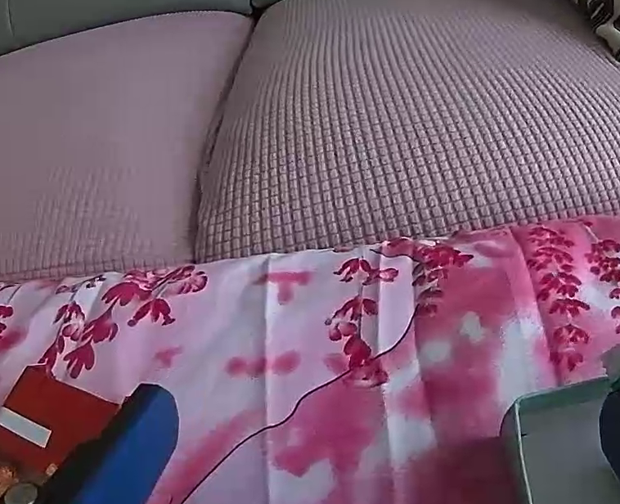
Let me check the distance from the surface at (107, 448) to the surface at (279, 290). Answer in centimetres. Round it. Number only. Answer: 16
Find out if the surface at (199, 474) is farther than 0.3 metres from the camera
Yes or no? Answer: no
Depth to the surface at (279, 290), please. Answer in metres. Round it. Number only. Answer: 0.25
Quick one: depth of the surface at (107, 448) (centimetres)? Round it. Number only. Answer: 9
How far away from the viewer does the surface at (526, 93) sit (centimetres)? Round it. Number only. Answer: 34
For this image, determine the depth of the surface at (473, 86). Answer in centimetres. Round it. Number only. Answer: 35
